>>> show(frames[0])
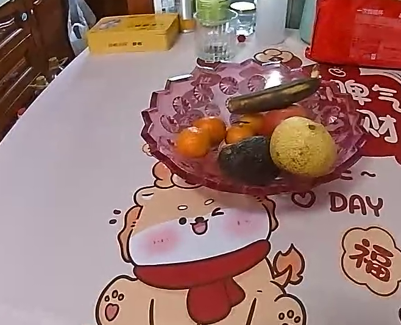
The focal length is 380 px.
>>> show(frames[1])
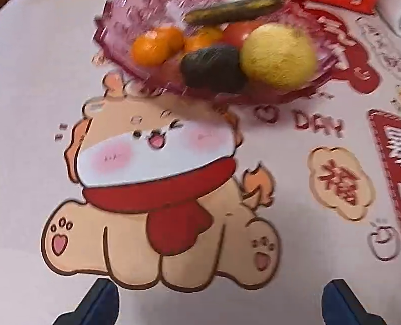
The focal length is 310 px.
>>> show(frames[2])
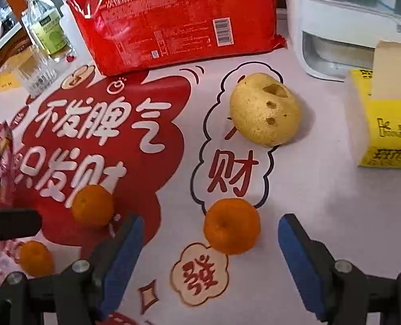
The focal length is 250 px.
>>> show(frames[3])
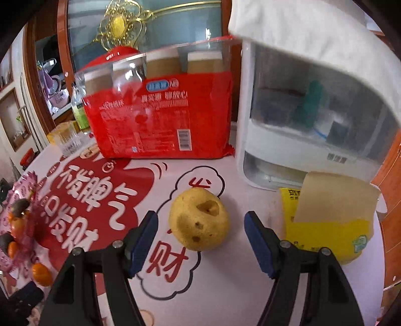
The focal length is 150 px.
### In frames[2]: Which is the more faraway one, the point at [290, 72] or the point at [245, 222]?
the point at [290, 72]

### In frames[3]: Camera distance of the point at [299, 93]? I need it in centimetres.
11.7 centimeters

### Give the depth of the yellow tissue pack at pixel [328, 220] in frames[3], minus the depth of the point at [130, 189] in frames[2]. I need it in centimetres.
-13.2 centimeters

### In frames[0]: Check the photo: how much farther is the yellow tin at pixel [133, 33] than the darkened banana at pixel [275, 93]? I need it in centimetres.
27.4 centimeters

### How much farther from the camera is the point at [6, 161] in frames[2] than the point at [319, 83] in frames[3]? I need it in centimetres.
12.3 centimeters

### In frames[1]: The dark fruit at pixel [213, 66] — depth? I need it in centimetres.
27.8 centimeters

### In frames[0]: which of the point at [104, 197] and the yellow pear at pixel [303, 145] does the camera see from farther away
the point at [104, 197]

